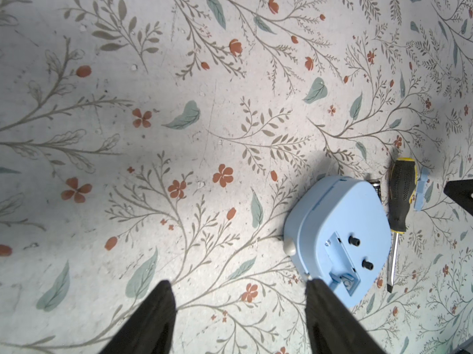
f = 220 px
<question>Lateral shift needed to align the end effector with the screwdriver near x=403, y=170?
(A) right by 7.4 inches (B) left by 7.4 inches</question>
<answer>(A) right by 7.4 inches</answer>
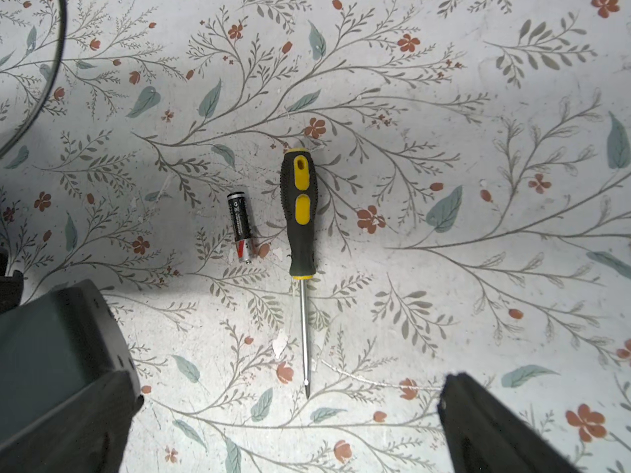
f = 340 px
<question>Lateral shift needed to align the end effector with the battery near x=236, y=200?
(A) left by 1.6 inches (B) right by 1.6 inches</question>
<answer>(A) left by 1.6 inches</answer>
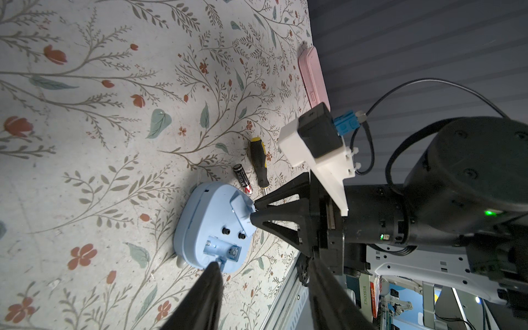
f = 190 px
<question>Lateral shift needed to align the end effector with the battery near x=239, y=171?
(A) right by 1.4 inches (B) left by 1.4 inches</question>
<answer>(B) left by 1.4 inches</answer>
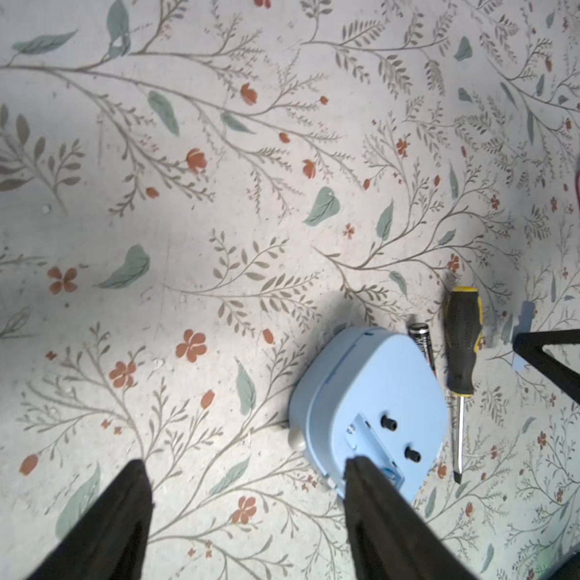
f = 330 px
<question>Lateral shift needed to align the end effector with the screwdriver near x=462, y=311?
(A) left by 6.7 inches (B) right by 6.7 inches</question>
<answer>(B) right by 6.7 inches</answer>
